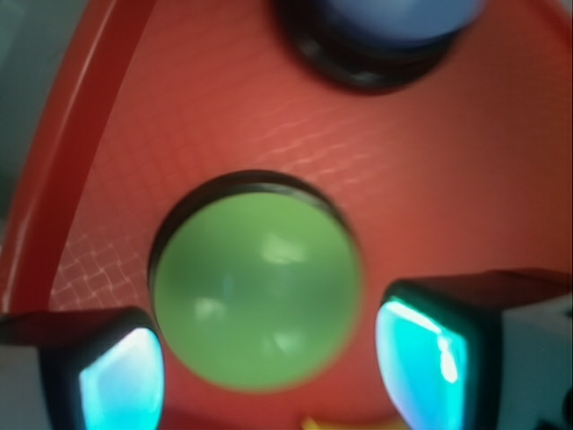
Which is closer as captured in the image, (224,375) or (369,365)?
(224,375)

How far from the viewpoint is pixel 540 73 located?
0.461ft

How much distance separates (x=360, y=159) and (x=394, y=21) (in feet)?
0.180

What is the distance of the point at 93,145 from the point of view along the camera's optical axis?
118 mm

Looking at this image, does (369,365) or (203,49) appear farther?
(369,365)

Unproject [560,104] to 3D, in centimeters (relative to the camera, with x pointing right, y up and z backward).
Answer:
(16.0, 6.4, -14.4)

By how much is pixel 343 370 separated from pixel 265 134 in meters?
0.119

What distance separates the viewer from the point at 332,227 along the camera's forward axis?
3.93 inches

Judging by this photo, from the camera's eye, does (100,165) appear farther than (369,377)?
No

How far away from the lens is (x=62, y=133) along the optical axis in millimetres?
104

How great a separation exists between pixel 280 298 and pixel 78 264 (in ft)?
0.296

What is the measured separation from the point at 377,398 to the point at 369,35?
166 mm

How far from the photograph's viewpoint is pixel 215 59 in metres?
0.121

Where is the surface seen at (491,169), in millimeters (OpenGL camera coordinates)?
(110, 25, -142)

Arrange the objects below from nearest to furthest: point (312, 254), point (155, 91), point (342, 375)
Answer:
1. point (312, 254)
2. point (155, 91)
3. point (342, 375)

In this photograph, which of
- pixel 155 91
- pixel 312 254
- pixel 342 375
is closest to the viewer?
pixel 312 254

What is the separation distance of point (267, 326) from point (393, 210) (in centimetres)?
8.1

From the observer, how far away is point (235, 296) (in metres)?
0.097

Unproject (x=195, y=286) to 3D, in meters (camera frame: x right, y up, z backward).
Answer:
(-0.025, -0.022, -0.097)

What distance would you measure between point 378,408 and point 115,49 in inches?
8.09

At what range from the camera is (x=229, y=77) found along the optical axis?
123 millimetres

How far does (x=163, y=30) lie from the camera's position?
4.63 inches

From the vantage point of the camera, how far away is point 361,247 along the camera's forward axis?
138 mm
